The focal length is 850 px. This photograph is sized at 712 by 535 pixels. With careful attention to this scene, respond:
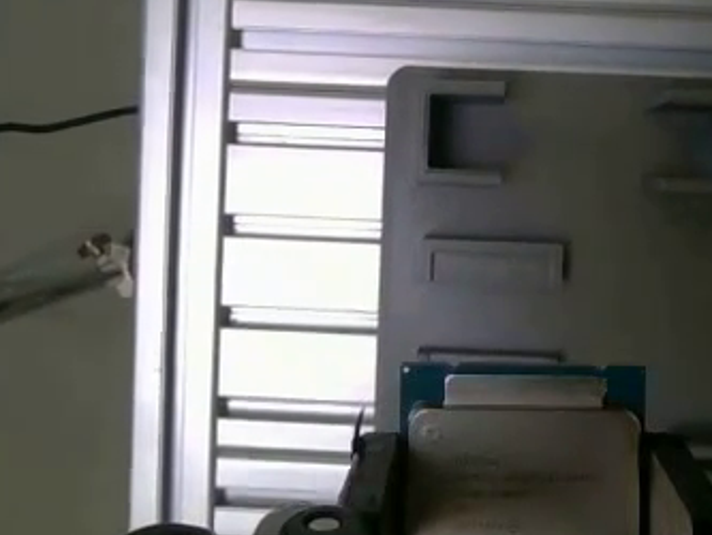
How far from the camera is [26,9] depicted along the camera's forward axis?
48.70 inches

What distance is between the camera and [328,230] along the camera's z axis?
36.6cm

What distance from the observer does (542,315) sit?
1.155 feet

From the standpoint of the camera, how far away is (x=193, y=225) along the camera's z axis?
1.222ft

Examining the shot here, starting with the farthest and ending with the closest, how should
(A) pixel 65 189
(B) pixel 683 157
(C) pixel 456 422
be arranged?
1. (A) pixel 65 189
2. (B) pixel 683 157
3. (C) pixel 456 422

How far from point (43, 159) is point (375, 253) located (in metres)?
1.01

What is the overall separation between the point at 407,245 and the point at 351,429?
0.09 meters

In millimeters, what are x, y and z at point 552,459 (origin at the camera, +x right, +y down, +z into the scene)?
(36, 35, 155)

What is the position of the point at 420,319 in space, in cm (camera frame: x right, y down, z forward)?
(2.7, 2.2, 35.7)

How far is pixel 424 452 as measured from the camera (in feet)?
0.52

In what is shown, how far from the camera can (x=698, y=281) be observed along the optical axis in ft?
1.12

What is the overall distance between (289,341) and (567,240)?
0.415 ft

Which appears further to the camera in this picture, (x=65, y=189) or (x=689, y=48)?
(x=65, y=189)

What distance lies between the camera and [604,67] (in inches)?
13.58

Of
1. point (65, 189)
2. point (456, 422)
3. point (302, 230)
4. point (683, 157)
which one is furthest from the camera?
point (65, 189)

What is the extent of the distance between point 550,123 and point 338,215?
0.321 ft

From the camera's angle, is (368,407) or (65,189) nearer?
(368,407)

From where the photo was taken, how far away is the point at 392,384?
0.36 meters

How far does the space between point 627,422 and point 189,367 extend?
256mm

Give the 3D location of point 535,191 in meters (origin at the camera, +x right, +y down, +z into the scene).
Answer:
(0.075, -0.032, 0.346)

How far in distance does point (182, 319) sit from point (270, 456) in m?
0.07

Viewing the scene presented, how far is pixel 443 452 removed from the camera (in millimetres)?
158

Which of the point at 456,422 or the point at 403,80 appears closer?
the point at 456,422
